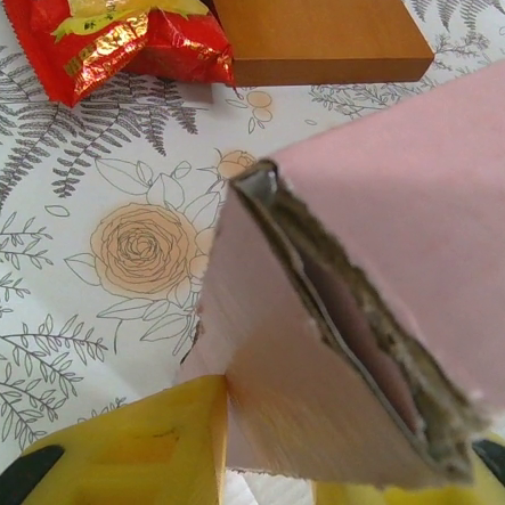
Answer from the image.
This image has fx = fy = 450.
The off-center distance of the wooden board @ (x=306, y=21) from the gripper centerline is 0.023 metres right.
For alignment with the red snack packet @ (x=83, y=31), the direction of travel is left.
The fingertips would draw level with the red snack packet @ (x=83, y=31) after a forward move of 0.123 metres.
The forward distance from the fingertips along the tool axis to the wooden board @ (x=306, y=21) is 0.190 metres.
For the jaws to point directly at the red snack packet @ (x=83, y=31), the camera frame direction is up.
